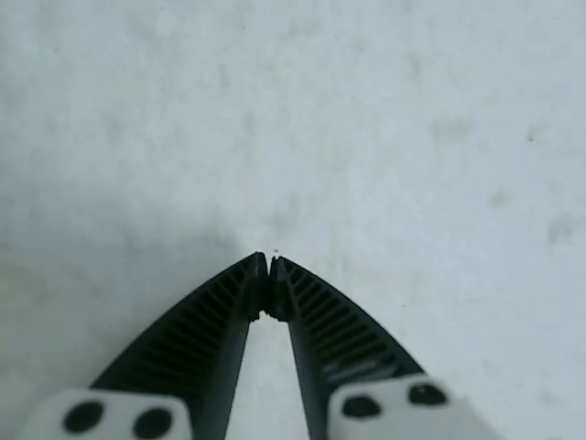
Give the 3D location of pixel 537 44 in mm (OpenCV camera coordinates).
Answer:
(116, -88, 207)

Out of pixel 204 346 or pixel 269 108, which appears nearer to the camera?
pixel 204 346

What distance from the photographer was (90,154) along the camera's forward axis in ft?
0.478

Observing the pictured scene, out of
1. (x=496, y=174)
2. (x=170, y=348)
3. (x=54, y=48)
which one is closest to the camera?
(x=170, y=348)

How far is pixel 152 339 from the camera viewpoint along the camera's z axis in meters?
0.092

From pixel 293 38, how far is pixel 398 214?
87mm

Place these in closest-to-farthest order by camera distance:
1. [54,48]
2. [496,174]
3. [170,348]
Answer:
[170,348] → [54,48] → [496,174]

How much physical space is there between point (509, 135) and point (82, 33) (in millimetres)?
190

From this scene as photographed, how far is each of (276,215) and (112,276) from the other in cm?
6.4

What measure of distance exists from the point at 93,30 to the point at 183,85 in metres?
0.036

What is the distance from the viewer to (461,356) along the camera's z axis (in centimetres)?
19.5

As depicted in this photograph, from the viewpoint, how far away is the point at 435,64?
7.49 inches

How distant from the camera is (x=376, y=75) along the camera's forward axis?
7.15 inches

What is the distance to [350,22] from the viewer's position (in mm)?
178

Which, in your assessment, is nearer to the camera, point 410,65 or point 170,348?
point 170,348

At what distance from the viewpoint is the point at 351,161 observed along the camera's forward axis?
0.178 m

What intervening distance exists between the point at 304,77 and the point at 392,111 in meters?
0.042

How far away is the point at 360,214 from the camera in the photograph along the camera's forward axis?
0.586 feet

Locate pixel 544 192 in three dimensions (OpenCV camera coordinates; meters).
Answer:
(0.121, -0.014, 0.210)

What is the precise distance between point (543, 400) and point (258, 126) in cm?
19.5

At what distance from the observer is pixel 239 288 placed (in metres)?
0.113

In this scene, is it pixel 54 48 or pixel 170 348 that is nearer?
pixel 170 348

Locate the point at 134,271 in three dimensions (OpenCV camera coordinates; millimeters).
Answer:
(-61, 18, 148)
